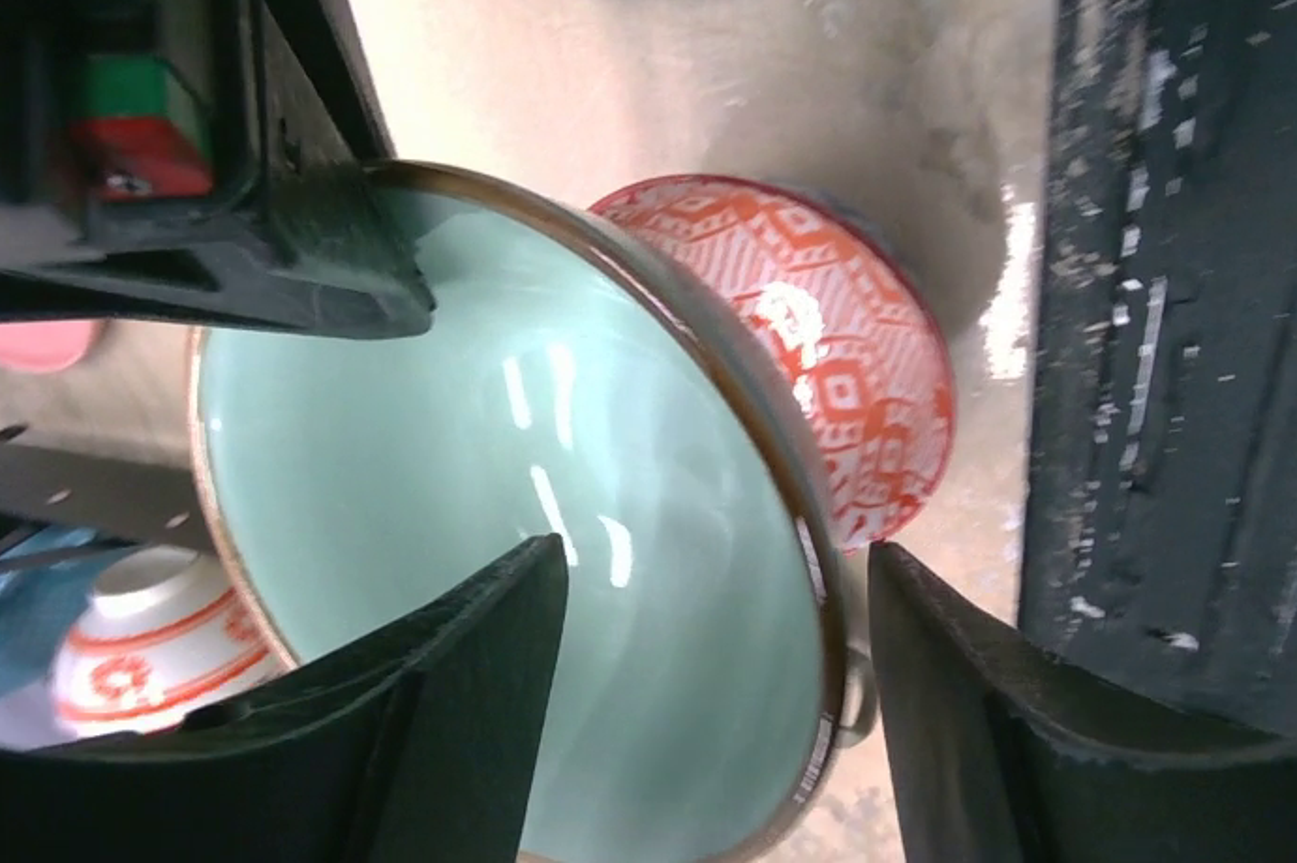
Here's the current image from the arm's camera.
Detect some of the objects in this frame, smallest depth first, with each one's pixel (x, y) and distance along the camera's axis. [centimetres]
1. red patterned plate: [860, 355], 18.6 cm
2. red and white bowl: [164, 635], 39.5 cm

